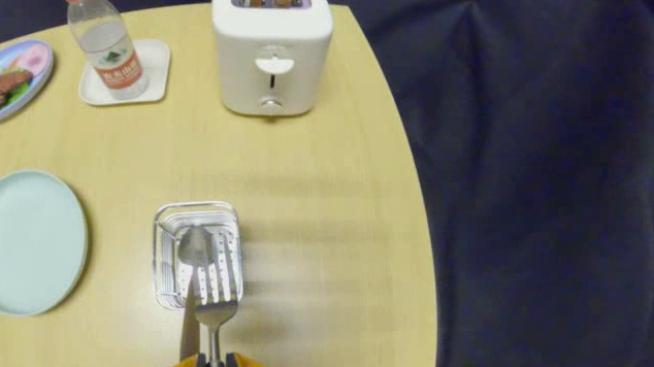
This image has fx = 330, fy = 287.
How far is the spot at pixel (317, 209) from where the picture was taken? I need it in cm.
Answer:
approx. 39.9 centimetres
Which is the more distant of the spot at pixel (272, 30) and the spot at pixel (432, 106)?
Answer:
the spot at pixel (432, 106)
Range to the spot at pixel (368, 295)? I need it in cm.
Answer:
approx. 37.1 centimetres
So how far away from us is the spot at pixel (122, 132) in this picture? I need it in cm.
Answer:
approx. 37.9 centimetres
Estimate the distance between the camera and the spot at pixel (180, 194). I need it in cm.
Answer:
approx. 36.5 centimetres
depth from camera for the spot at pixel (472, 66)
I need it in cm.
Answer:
approx. 70.6 centimetres
